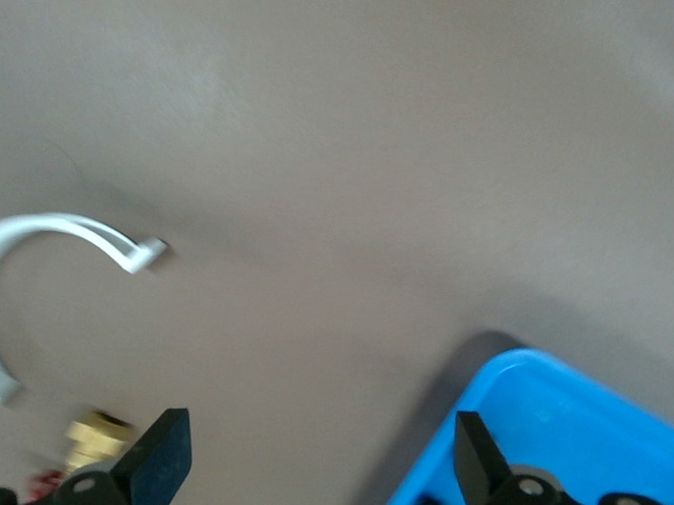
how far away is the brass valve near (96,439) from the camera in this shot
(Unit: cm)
About 35.1 centimeters

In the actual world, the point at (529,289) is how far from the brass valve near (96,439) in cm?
About 36.1 centimeters

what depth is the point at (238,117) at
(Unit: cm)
About 33.8 centimeters

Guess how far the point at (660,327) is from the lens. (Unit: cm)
About 35.5 centimeters

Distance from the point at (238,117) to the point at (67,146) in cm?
About 13.1 centimeters

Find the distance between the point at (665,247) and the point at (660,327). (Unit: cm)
About 6.6 centimeters

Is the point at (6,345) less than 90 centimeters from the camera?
Yes

